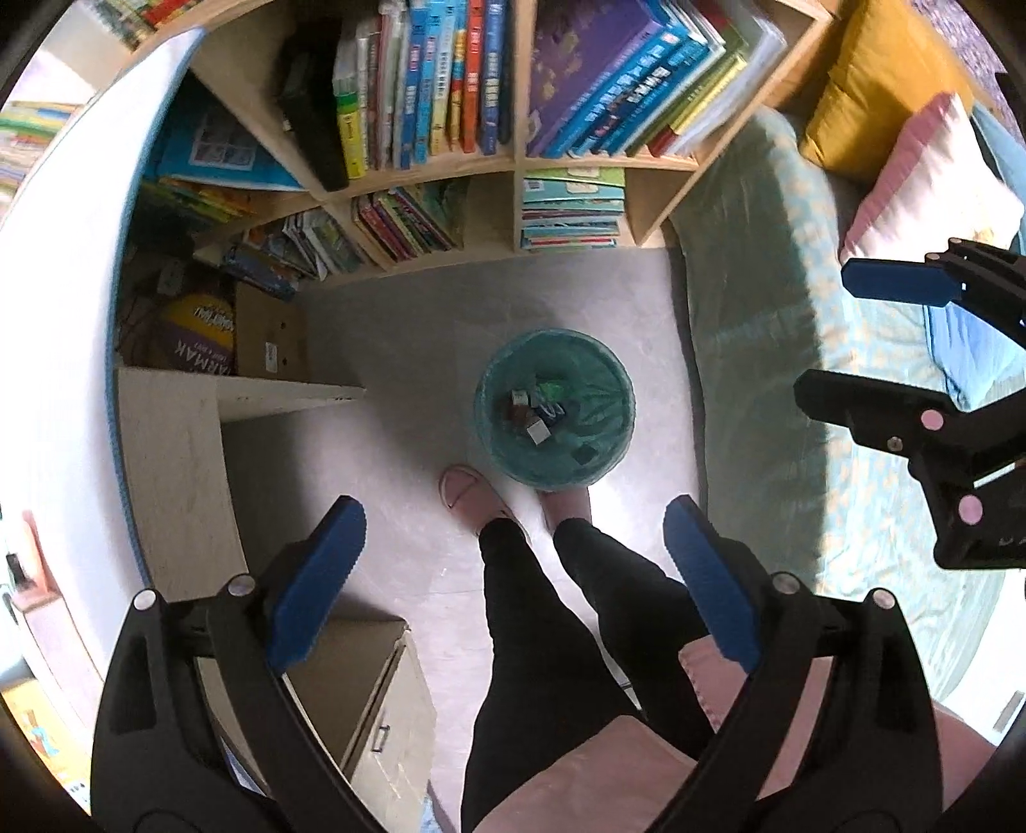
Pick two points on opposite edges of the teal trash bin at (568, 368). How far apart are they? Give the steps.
Real span ≈ 24.2 cm
Opposite edges: (474, 410), (634, 410)
Apparent span = 634 - 474 = 160 px
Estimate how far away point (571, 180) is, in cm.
60.2
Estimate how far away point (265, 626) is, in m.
0.058
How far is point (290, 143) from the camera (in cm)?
33.8
